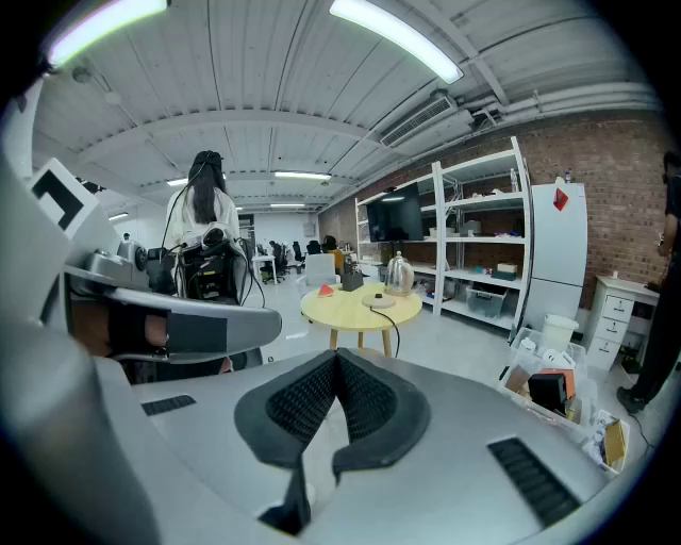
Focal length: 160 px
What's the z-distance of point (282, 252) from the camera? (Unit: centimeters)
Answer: Roughly 493.8 centimeters from the viewpoint.
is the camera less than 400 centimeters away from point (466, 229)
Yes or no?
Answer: yes
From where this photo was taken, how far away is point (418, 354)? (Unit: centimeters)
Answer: 129.7 centimeters or so.
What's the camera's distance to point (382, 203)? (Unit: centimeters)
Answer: I'd estimate 237.8 centimeters.
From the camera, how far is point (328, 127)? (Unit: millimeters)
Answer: It's 1867 millimeters away.
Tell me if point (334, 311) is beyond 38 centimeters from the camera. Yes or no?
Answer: yes
